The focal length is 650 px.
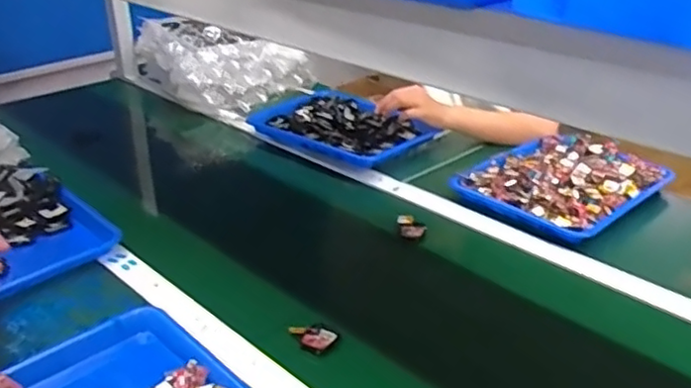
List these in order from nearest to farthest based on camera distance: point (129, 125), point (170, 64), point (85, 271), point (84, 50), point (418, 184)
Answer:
point (85, 271) < point (418, 184) < point (170, 64) < point (129, 125) < point (84, 50)

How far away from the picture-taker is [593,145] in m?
1.098

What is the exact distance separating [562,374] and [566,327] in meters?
0.094

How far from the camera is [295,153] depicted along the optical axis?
1160 millimetres

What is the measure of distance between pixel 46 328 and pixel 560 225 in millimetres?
686

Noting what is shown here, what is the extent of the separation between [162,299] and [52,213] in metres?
0.247

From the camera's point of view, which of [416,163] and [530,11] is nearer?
[530,11]

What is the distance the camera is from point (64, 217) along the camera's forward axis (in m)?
0.957

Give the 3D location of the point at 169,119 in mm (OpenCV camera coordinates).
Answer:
(-416, -177, 1530)

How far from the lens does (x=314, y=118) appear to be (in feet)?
3.969

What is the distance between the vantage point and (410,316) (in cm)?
135.2

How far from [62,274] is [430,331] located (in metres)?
0.775

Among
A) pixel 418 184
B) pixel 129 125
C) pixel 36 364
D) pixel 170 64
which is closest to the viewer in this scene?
pixel 36 364

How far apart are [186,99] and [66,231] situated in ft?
1.551

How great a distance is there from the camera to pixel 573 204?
3.093ft

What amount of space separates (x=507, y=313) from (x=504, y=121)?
399 mm

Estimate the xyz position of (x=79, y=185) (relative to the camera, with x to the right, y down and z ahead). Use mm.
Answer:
(-516, -16, 1254)

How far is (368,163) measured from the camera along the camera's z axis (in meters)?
1.097

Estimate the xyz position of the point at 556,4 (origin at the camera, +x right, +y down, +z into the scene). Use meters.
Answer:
(0.110, -0.099, 0.337)

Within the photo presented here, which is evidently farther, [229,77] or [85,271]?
[229,77]

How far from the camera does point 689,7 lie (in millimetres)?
280

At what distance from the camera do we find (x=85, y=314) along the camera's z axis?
0.803 metres

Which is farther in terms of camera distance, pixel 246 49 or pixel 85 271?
pixel 246 49
